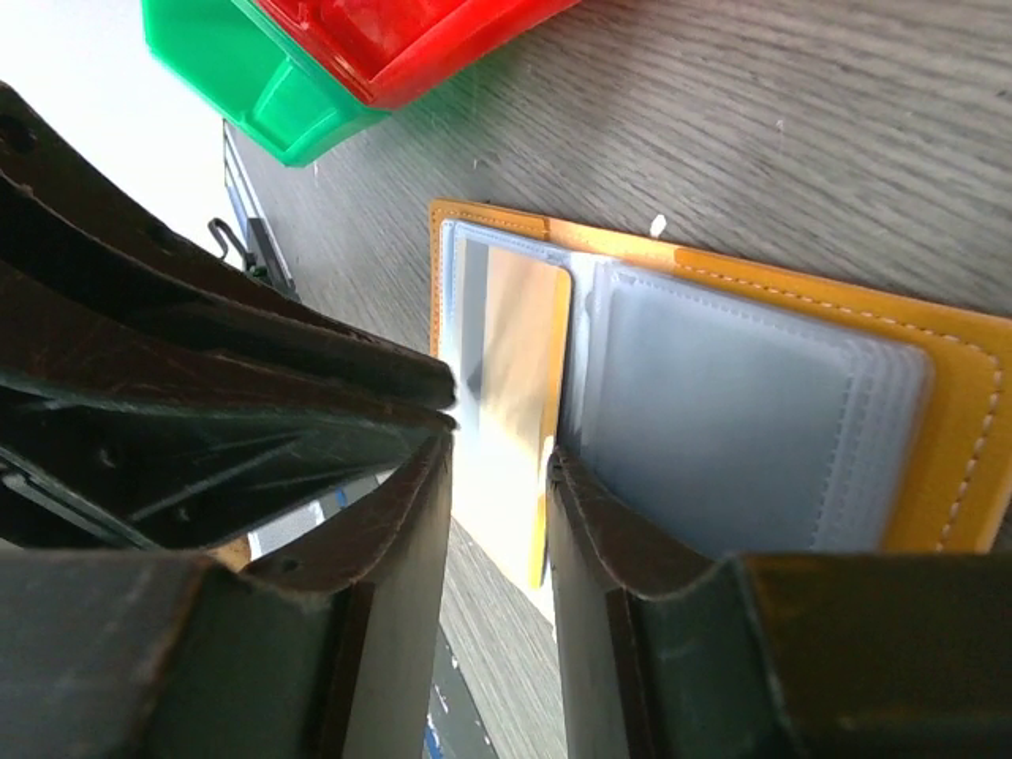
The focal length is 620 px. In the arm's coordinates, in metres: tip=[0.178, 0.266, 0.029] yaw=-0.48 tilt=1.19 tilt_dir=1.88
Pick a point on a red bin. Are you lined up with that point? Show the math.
Red bin: at (388, 48)
Going straight down, the gripper lands at: (534, 448)
Gap right in the picture ≈ -0.010 m
Gap up in the picture ≈ 0.092 m
Picture right, in the arm's axes = (cos(yaw), sin(yaw)) = (cos(-0.48), sin(-0.48)) = (0.887, -0.462)
Picture up, in the arm's axes = (-sin(yaw), cos(yaw)) = (0.462, 0.887)
Move = gap right × picture right + gap up × picture up = -0.010 × (0.887, -0.462) + 0.092 × (0.462, 0.887) = (0.034, 0.086) m
New position = tip + move = (0.178, 0.266) + (0.034, 0.086) = (0.212, 0.352) m
Distance to move = √(0.034² + 0.086²) = 0.092 m
Lined up (within 0.02 m)? 0.092 ≥ 0.02, so no
